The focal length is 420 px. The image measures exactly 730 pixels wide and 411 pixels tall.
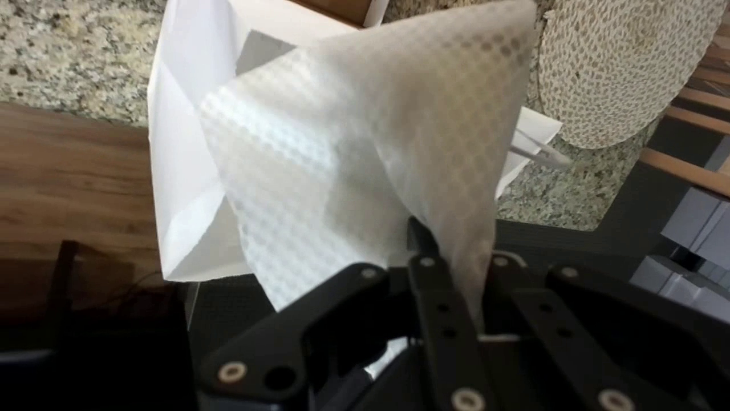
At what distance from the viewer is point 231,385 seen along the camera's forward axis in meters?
0.081

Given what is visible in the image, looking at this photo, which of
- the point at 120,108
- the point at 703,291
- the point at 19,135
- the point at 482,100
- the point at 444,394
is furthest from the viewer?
the point at 703,291

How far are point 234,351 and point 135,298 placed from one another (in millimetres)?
1610

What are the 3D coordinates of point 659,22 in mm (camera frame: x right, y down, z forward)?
(427, -269, 613)

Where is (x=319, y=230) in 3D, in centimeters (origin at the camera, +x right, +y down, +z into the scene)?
(-1.9, 0.9, 16.2)

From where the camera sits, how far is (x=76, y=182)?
121.6 cm

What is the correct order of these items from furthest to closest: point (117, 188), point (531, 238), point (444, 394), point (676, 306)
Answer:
point (531, 238)
point (117, 188)
point (676, 306)
point (444, 394)

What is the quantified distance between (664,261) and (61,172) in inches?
143.99

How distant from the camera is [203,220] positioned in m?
0.213

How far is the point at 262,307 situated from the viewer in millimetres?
1710

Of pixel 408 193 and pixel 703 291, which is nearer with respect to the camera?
pixel 408 193

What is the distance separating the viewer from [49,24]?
40.9cm

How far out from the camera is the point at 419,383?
83 mm

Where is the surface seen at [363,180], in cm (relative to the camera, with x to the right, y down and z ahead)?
(-0.2, -1.0, 15.5)

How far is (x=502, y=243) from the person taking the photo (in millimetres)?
2239

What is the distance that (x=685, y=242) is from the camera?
9.695ft

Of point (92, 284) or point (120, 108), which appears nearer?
point (120, 108)

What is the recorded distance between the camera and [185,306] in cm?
155.5

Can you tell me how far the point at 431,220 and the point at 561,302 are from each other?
47 mm

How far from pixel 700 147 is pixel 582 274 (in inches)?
130.80

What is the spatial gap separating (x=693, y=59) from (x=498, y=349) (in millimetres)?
830

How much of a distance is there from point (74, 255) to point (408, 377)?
153.2 cm

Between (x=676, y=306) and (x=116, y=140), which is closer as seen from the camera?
(x=676, y=306)
